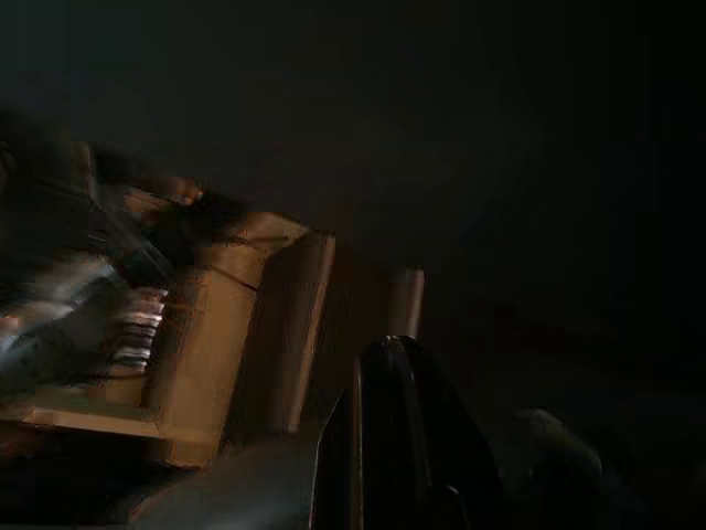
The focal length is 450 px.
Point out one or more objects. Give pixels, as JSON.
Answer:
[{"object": "cardboard box", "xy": [222, 331]}]

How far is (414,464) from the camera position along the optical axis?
7.1cm
